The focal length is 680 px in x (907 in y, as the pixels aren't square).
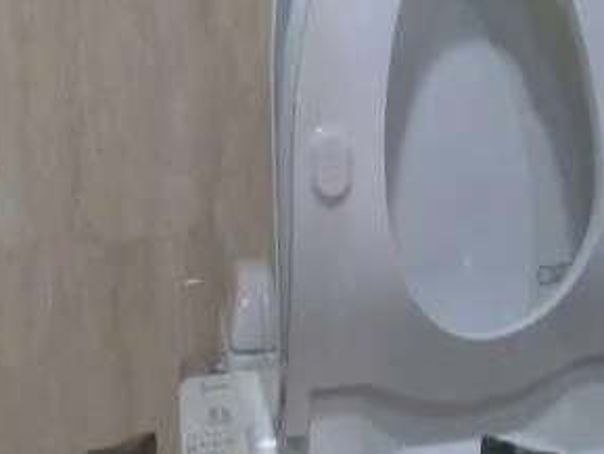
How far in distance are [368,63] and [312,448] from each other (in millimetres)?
285

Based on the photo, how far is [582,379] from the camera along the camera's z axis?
0.695 meters

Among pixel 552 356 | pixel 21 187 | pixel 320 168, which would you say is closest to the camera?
pixel 320 168

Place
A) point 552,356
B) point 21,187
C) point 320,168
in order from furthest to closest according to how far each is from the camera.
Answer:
point 21,187, point 552,356, point 320,168

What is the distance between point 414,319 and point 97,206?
1.667ft

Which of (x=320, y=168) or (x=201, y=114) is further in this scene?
(x=201, y=114)

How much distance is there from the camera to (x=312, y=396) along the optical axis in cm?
64.5

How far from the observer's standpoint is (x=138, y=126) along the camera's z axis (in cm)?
93.5

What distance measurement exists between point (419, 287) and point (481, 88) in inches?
6.53

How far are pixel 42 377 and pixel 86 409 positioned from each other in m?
0.069

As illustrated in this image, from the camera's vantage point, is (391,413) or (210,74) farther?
(210,74)

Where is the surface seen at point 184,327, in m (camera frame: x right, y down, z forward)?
(-0.170, 0.108, 0.971)

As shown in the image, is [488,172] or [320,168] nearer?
[320,168]

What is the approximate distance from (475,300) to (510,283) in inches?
1.66

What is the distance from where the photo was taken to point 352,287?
60.0 centimetres

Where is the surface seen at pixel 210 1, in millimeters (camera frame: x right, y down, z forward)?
(-127, -232, 930)

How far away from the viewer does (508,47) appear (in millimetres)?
698

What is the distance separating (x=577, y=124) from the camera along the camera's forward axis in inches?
26.75

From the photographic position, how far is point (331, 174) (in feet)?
1.896

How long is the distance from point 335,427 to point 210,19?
477 mm

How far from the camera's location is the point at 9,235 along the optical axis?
92.1 cm

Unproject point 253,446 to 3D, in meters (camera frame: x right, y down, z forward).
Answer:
(-0.049, 0.165, 0.677)

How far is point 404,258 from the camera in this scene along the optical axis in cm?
69.4
